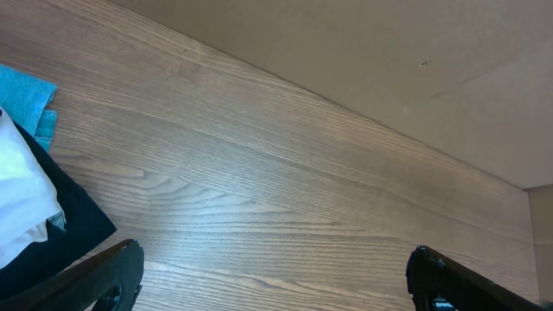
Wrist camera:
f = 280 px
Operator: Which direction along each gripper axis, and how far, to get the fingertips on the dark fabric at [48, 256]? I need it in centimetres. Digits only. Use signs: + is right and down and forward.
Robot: (-27.3, 18.1, 17.3)
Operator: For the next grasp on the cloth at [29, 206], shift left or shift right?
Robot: left
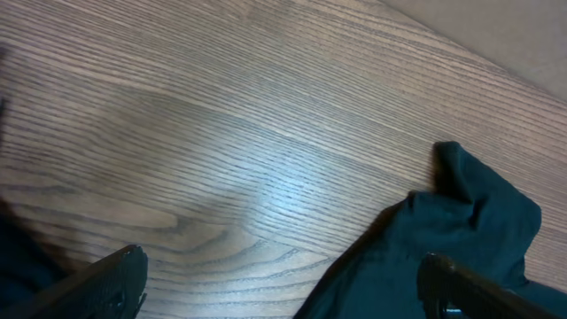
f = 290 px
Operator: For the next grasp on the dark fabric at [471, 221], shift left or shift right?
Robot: right
